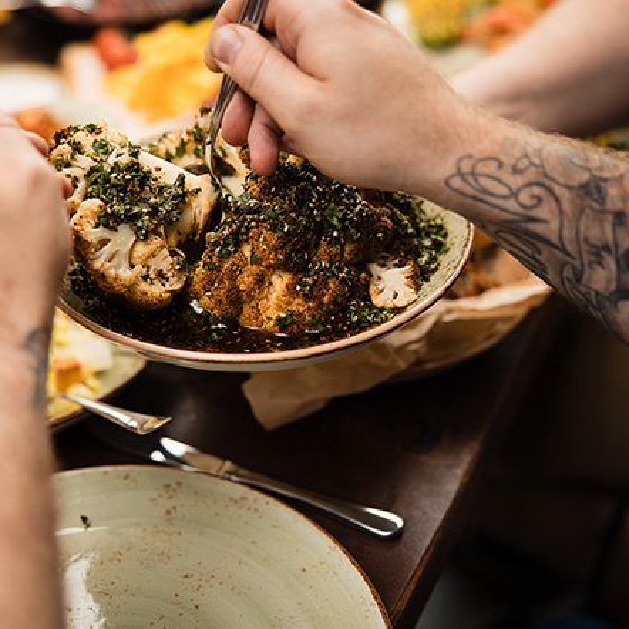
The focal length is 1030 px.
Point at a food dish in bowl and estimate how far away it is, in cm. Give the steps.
Position in the image: (241, 255)
Edge pixels: (73, 229), (451, 281)
Span in pixels = sqrt((451 - 73)^2 + (281 - 229)^2) = 382 px
Actual span ≈ 23.6 cm
Distance from the camera = focal length * actual span / span in pixels = 1030 * 23.6 / 382 = 63.6 cm
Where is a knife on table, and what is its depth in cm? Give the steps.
Position in the image: (244, 476)
Edge pixels: (87, 424), (400, 530)
Span in pixels = sqrt((400 - 87)^2 + (530 - 424)^2) = 330 px
Actual span ≈ 21.7 cm
Distance from the camera = focal length * actual span / span in pixels = 1030 * 21.7 / 330 = 67.7 cm
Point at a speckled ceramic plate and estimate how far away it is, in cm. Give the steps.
Position in the image: (291, 356)
Edge pixels: (77, 322), (458, 273)
Span in pixels = sqrt((458 - 77)^2 + (322 - 273)^2) = 384 px
Actual span ≈ 22.8 cm
Distance from the camera = focal length * actual span / span in pixels = 1030 * 22.8 / 384 = 61.2 cm
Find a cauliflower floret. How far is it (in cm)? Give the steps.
Position in the image: (127, 261)
Edge pixels: (70, 221), (175, 293)
Span in pixels = sqrt((175 - 70)^2 + (293 - 221)^2) = 127 px
Actual span ≈ 7.7 cm
Distance from the camera = focal length * actual span / span in pixels = 1030 * 7.7 / 127 = 62.4 cm
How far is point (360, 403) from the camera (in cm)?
74.3
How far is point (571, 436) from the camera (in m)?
0.95
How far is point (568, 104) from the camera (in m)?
0.94
